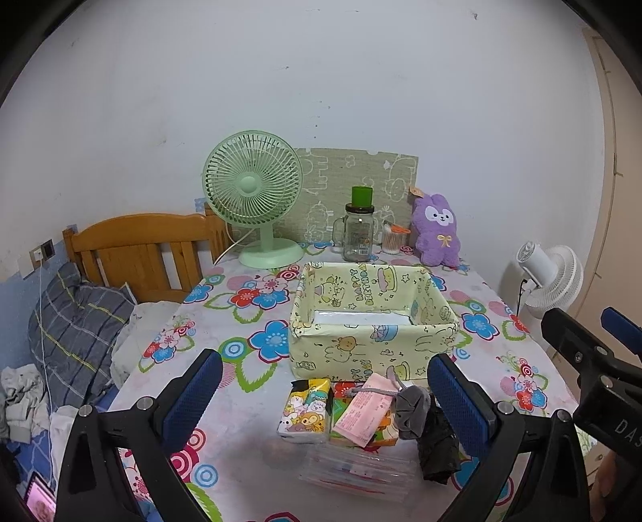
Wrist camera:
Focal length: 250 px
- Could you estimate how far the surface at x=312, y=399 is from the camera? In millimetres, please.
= 240
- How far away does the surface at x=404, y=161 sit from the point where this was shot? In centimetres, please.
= 63.2
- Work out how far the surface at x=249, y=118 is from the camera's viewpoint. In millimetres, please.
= 571
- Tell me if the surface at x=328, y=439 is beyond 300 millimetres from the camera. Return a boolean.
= False
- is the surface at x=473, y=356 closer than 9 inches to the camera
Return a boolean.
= False
